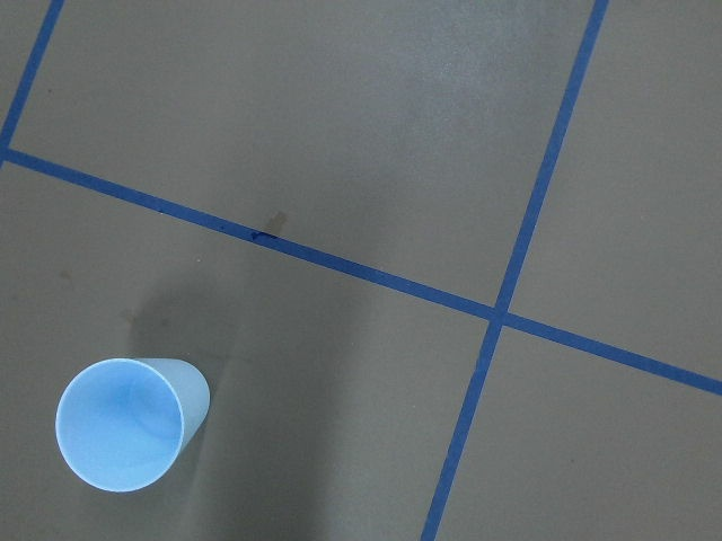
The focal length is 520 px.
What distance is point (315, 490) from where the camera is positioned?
0.38 meters

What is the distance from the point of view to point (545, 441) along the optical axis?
0.38 m

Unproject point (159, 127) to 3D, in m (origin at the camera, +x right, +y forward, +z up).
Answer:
(-0.154, 0.397, 0.107)

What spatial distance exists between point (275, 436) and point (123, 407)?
4.31 inches

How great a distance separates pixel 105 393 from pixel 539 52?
399 mm

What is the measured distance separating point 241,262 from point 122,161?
120 millimetres

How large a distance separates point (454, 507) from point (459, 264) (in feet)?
0.59

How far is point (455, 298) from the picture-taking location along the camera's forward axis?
388 mm

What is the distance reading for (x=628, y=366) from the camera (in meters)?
0.38

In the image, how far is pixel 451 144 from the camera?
0.39 metres

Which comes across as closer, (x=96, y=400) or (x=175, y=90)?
(x=96, y=400)

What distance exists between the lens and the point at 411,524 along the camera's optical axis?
381 millimetres

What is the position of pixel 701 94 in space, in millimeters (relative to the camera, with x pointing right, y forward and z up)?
(258, 393, 132)

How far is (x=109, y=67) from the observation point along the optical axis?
400 millimetres

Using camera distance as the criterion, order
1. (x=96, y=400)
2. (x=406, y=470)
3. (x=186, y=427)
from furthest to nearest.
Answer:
(x=406, y=470)
(x=96, y=400)
(x=186, y=427)

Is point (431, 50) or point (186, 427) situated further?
point (431, 50)

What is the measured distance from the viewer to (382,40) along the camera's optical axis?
0.40 m

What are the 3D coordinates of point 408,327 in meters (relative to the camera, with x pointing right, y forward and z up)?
(0.035, 0.388, -0.044)

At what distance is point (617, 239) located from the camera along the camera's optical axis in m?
0.39

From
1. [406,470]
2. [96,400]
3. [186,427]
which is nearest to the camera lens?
[186,427]

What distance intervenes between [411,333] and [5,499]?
1.078ft

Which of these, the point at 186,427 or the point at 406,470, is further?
the point at 406,470
